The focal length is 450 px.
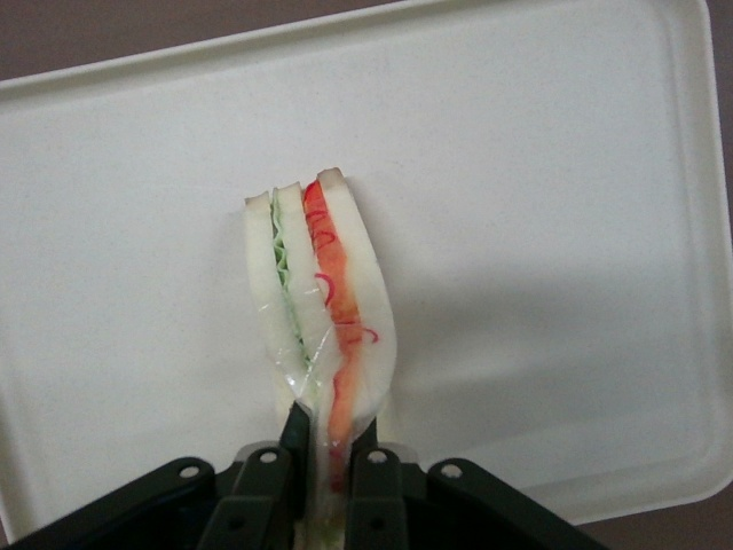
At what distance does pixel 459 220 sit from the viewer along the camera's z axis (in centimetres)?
22.0

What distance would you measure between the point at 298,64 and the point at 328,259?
0.378 feet

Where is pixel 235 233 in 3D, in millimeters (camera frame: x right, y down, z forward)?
(-66, -24, 218)

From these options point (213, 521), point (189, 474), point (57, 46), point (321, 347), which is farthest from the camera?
point (57, 46)

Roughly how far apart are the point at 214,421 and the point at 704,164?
0.277 m

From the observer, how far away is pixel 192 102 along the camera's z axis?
0.693 feet

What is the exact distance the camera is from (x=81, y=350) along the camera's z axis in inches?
8.79

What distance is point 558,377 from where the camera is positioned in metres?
0.229

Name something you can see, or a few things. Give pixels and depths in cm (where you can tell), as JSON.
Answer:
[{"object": "tray", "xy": [551, 205]}, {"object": "wrapped sandwich", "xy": [320, 308], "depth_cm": 14.4}]

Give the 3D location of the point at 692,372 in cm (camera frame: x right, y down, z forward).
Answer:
(16.9, 4.8, 23.1)

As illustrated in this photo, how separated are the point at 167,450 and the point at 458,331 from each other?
0.163 meters

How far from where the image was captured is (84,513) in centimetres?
9.6

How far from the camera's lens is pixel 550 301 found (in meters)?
0.225

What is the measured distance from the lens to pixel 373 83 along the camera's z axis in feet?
0.695

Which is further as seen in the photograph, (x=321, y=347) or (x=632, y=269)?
(x=632, y=269)

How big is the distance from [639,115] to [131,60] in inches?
9.61

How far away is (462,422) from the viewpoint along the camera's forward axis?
0.758ft

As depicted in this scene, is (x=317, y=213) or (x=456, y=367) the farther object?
(x=456, y=367)
